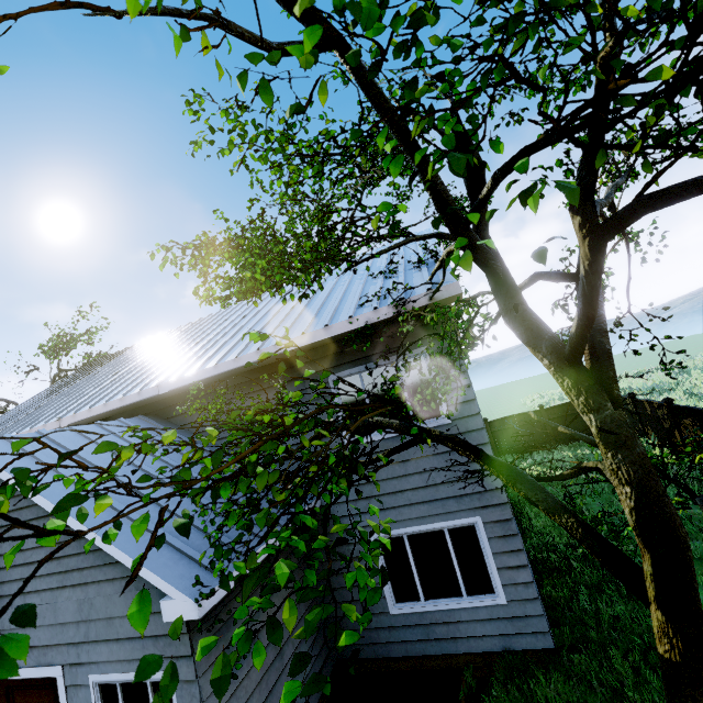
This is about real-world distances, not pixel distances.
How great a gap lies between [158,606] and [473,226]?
5.32 meters

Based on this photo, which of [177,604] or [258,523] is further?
[177,604]

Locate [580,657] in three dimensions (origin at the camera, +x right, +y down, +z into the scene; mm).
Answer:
(3423, 4573, 5254)

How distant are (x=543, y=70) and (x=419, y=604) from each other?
734 cm

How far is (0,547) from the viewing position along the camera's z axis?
16.6 feet

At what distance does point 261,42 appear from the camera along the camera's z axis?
181 cm

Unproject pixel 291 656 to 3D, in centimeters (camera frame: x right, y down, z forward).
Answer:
(-93, 475, 547)

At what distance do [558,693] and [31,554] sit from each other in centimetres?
769

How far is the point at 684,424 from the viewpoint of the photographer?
35.8 ft

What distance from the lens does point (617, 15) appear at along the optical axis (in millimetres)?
1184

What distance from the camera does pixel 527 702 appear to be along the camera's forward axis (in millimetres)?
4871

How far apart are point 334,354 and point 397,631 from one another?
507 cm

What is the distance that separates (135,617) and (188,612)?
3.88 metres

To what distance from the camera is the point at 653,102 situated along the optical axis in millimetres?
1311

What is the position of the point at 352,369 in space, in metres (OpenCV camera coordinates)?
(0.01, 0.35, 6.71)

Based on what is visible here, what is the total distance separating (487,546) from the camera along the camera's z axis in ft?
19.2

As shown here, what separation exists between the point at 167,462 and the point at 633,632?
802 centimetres

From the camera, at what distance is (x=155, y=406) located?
319 inches

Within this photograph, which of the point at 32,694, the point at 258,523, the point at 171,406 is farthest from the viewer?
the point at 171,406

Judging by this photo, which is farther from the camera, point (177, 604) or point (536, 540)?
point (536, 540)

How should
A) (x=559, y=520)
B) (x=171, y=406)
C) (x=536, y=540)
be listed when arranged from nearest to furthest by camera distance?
(x=559, y=520) → (x=171, y=406) → (x=536, y=540)

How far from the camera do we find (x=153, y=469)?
18.9 feet

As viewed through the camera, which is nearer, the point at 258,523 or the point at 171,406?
the point at 258,523
